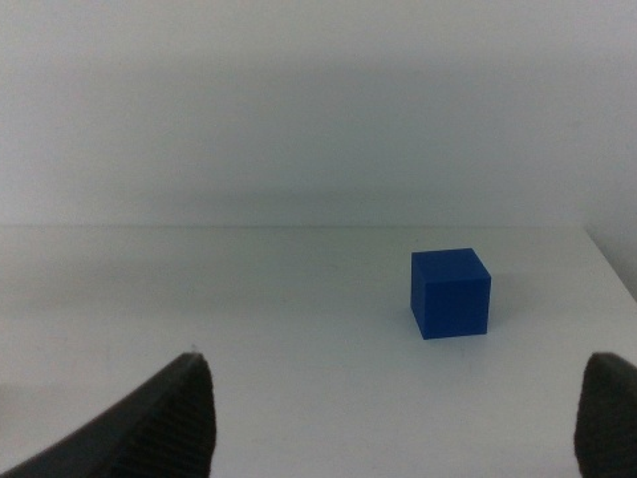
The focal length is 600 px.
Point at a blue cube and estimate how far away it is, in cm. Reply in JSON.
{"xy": [451, 292], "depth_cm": 44.0}
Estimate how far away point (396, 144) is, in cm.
61.0
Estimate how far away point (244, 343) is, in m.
0.46
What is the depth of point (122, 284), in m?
0.55
